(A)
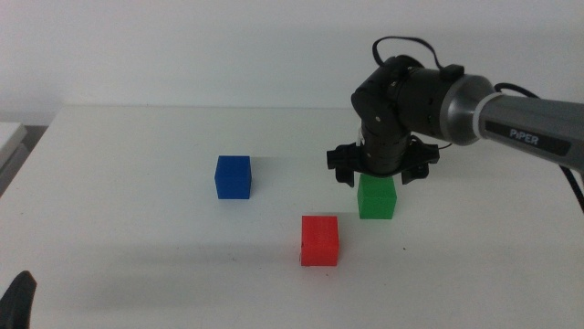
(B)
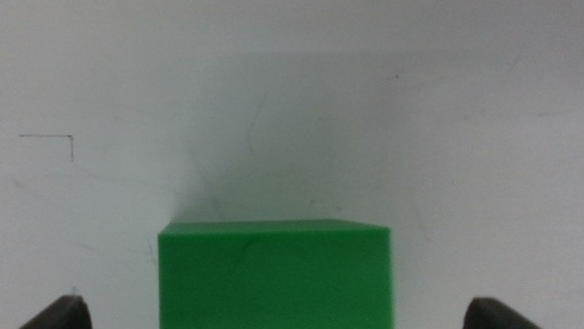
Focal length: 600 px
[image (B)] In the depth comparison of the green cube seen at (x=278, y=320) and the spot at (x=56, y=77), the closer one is the green cube seen at (x=278, y=320).
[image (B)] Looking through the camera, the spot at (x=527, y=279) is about 18.6 cm away.
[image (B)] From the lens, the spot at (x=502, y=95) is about 18.7 cm away.
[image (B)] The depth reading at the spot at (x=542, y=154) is 18.9 cm.
